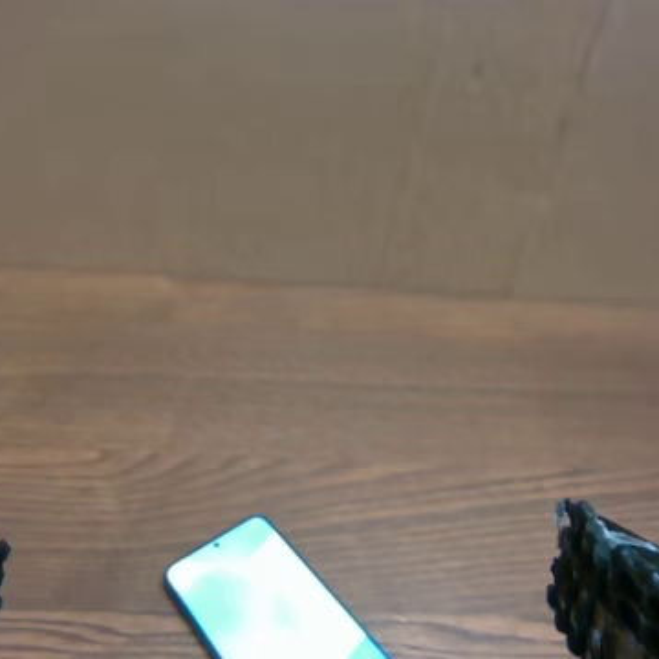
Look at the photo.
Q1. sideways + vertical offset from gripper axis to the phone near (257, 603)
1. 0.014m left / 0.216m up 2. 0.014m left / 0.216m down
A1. 2. 0.014m left / 0.216m down

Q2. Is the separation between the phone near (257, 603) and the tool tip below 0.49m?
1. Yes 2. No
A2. 1. Yes

